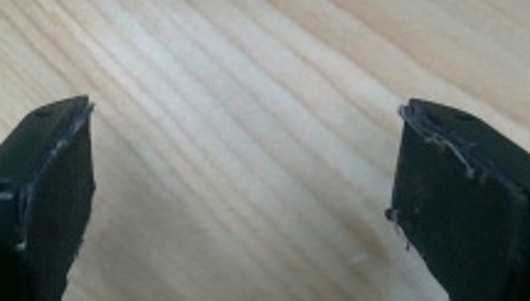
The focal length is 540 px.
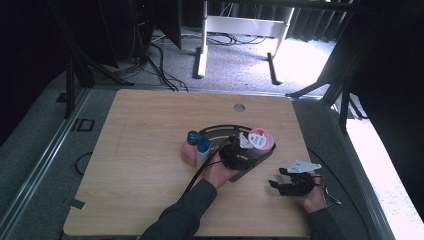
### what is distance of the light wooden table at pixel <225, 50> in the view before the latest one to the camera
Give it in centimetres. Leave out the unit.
13.2

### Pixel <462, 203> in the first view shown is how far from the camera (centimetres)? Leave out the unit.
8.0

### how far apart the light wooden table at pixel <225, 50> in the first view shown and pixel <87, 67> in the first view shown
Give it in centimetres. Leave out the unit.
3.4

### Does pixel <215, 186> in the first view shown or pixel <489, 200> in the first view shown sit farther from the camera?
pixel <215, 186> in the first view shown

